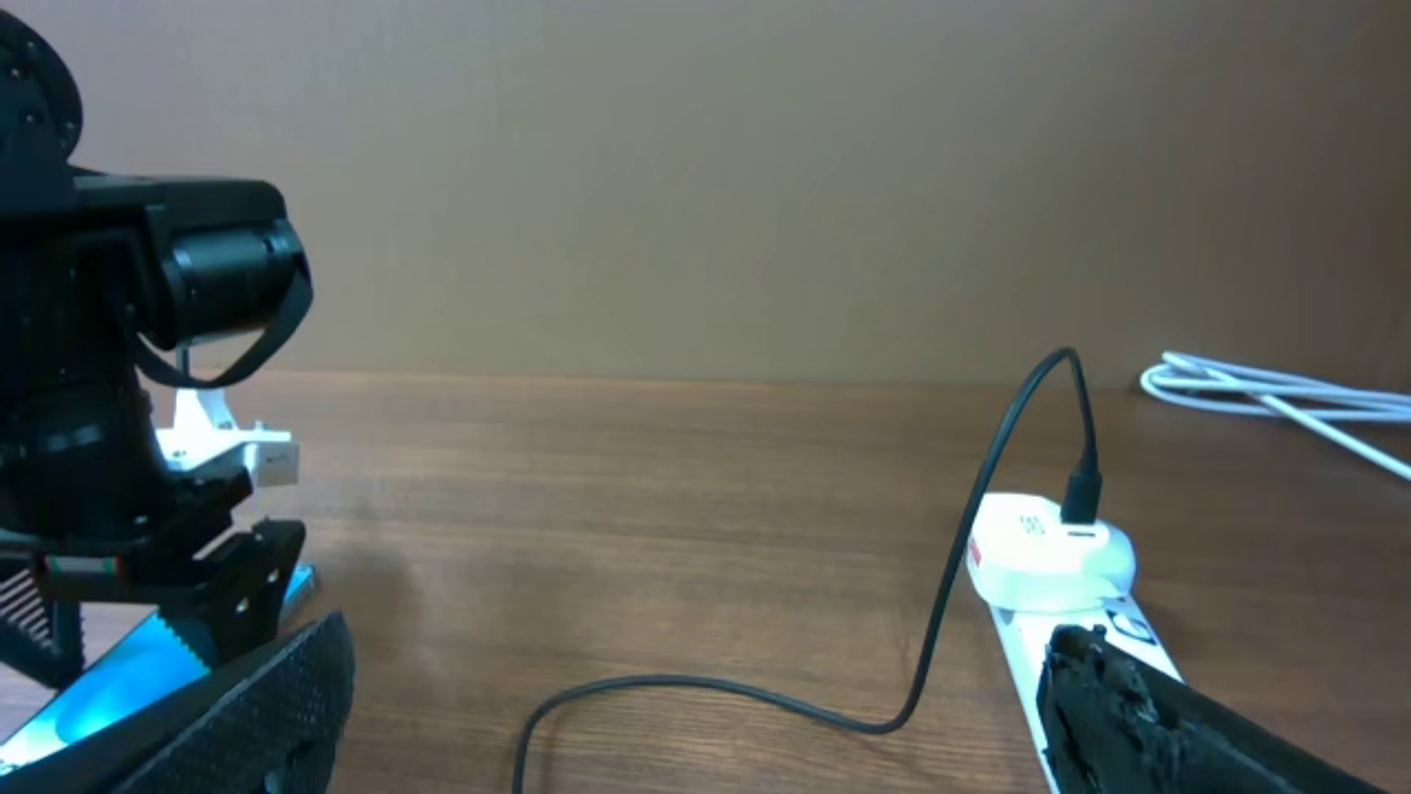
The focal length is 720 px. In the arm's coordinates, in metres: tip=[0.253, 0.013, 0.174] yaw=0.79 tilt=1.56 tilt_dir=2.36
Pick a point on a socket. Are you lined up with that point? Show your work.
Socket: pixel (1059, 559)
Where the gripper would land if lowered vertically: below the picture
Offset right in the picture ≈ 0.160 m
Offset up in the picture ≈ 0.191 m
Picture right, in the arm's axes = (cos(yaw), sin(yaw)) = (cos(0.79), sin(0.79)) = (0.704, 0.710)
Picture up, in the arm's axes = (-sin(yaw), cos(yaw)) = (-0.710, 0.704)
Move = offset right · picture right + offset up · picture up = 0.160 · (0.704, 0.710) + 0.191 · (-0.710, 0.704) = (-0.023, 0.248) m
New position = tip + move = (0.253, 0.013) + (-0.023, 0.248) = (0.230, 0.261) m
Distance to move = √((-0.023)² + 0.248²) = 0.249 m
Lined up (within 0.02 m)? 0.249 ≥ 0.02, so no
